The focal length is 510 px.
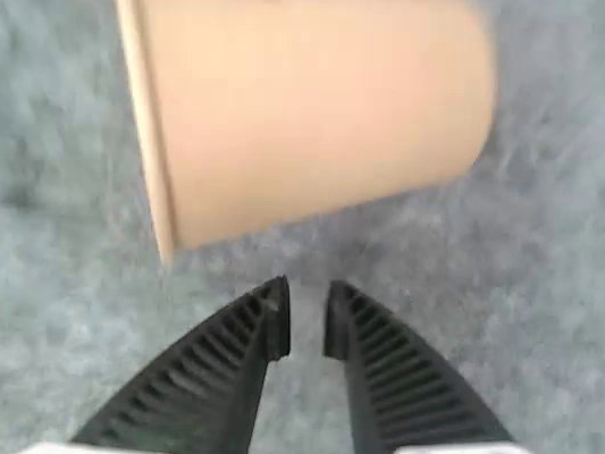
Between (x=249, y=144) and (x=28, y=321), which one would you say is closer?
(x=249, y=144)

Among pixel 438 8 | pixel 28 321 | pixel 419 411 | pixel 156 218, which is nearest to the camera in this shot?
pixel 419 411

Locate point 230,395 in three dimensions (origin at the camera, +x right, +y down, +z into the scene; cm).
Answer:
(-1.2, 3.0, 9.2)

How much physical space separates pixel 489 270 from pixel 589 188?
0.050 m

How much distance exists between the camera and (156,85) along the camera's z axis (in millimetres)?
98

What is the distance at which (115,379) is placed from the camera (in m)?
0.161

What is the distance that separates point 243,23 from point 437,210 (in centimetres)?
10.0

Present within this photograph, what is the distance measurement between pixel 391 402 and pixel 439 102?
7.4 centimetres

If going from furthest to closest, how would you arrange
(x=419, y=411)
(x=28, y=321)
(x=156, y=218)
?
(x=28, y=321)
(x=156, y=218)
(x=419, y=411)

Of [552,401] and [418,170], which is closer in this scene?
[418,170]

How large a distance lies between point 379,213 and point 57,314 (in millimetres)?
107

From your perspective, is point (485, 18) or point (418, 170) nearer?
point (418, 170)

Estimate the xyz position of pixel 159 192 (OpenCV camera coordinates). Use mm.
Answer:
(-29, -7, 104)

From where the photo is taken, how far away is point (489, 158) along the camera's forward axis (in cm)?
18.1

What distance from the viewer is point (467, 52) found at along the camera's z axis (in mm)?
127

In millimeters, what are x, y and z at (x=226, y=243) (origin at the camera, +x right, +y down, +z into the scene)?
(-25, 5, 170)

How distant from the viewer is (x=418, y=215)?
177 mm

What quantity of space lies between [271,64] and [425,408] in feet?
0.243

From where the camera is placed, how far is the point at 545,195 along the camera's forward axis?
182mm

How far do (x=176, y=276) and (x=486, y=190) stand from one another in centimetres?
11.1

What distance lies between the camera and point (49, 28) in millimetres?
170

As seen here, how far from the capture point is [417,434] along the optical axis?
0.273 ft

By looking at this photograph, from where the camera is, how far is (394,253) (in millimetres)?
175
